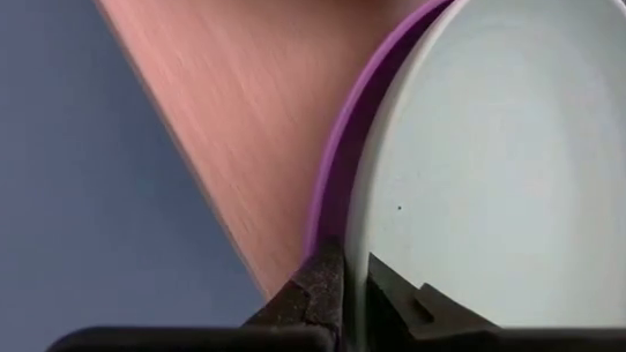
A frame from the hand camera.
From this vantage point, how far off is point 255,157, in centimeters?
11.4 cm.
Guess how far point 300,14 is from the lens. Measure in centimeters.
11.7 cm.
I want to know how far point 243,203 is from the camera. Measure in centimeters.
11.4 cm.
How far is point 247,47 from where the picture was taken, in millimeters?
109 mm.
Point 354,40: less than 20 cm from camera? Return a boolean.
True
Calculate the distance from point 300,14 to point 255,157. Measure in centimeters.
4.6 cm.
